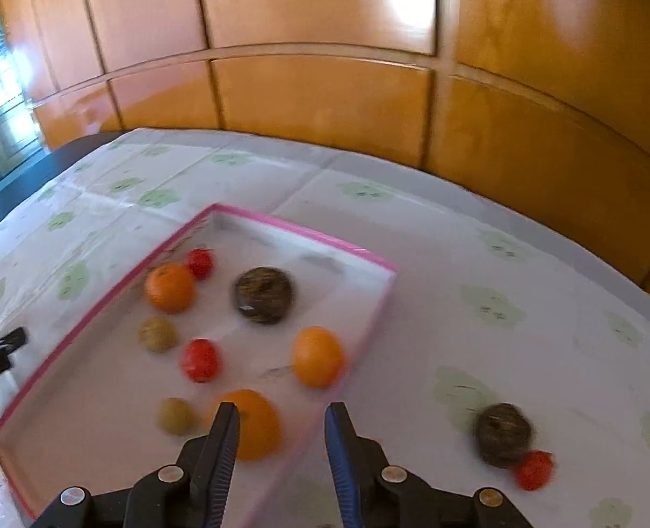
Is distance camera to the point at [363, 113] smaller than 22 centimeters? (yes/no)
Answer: no
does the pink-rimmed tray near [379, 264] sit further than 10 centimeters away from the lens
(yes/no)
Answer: yes
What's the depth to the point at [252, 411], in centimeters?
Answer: about 15.8 centimeters
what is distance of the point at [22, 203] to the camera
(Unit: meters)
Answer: about 0.463 meters
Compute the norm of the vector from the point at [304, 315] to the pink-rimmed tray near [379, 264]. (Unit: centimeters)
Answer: about 7.2 centimeters
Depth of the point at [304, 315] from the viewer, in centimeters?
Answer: about 24.9 centimeters
